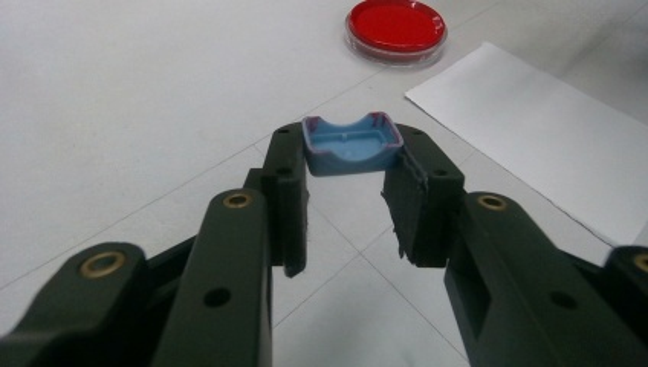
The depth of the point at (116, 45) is 26 centimetres.
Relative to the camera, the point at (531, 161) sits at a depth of 20 centimetres.
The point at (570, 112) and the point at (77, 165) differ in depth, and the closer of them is the point at (77, 165).
